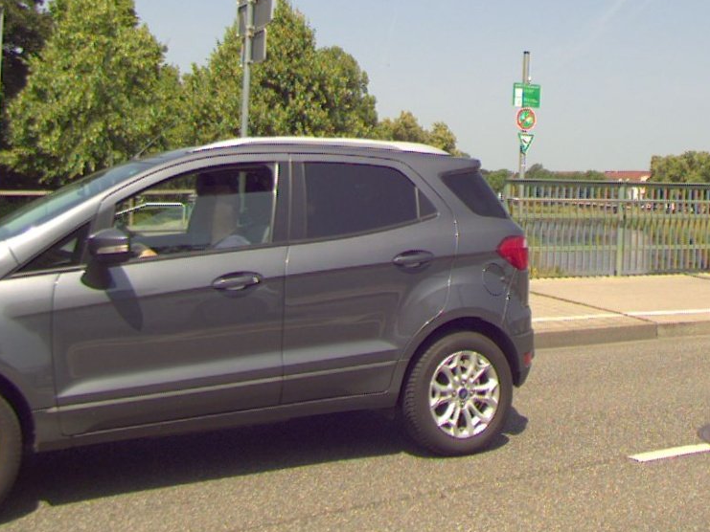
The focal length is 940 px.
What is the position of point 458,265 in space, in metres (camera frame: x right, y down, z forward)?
(0.56, -0.01, 5.05)

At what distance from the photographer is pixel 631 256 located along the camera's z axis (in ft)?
44.0

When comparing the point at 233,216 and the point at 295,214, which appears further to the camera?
the point at 295,214

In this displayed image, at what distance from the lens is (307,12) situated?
3282 cm

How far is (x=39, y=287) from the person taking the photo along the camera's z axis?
14.0ft

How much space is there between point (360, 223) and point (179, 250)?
1.19 meters

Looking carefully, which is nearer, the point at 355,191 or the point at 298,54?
the point at 355,191

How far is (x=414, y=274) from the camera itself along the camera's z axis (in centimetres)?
488

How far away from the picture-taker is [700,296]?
1061 centimetres

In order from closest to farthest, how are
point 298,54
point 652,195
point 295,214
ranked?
point 295,214 → point 652,195 → point 298,54

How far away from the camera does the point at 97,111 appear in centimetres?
2022

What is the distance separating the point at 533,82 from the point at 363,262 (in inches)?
337

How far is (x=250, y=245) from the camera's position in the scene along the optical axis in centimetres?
464

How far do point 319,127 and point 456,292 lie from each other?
2770 centimetres

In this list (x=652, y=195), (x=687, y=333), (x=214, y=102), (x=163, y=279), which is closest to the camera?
(x=163, y=279)

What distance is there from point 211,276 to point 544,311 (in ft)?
6.93

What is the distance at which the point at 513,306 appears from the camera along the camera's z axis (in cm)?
523

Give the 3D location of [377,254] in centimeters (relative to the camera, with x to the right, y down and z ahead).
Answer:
(12, -6, 482)

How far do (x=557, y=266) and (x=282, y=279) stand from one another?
1665mm

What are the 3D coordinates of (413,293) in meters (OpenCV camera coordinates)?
(0.31, 0.13, 4.92)

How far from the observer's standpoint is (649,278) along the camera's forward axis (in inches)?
476

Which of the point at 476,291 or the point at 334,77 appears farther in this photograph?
the point at 334,77

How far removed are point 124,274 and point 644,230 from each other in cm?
1035
